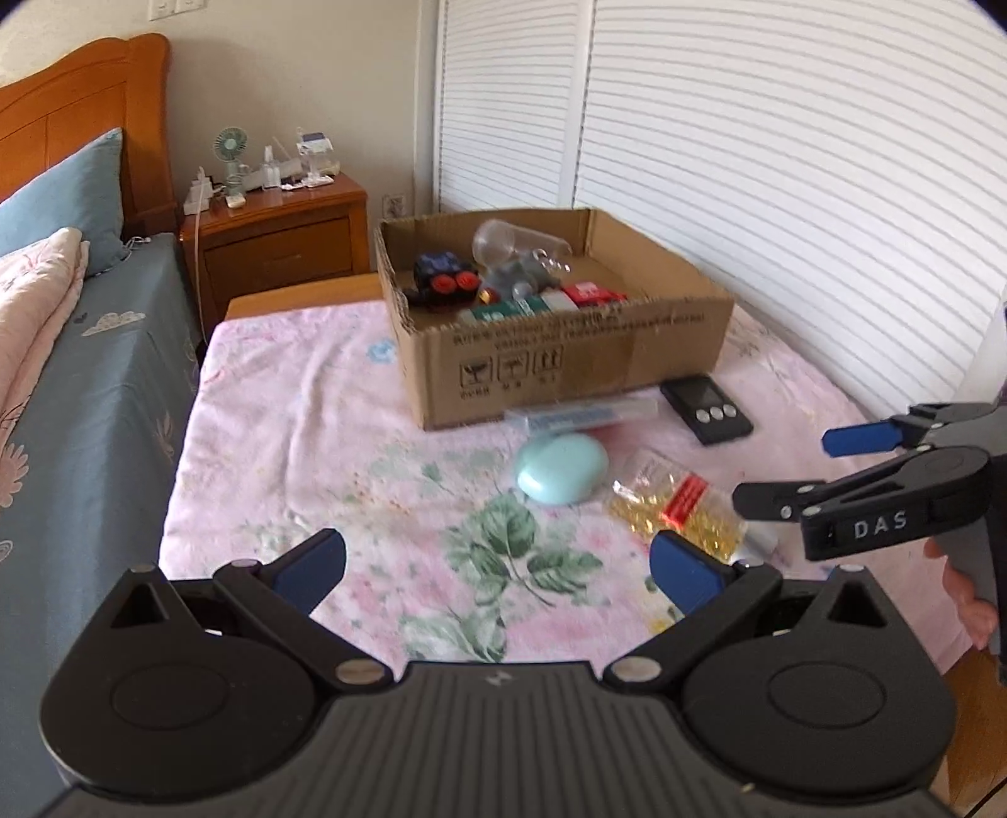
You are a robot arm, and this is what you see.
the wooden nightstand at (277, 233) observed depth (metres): 0.98
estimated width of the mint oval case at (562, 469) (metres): 0.06
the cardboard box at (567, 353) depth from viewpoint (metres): 0.30
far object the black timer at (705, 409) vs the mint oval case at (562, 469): black timer
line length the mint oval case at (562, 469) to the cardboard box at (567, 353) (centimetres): 8
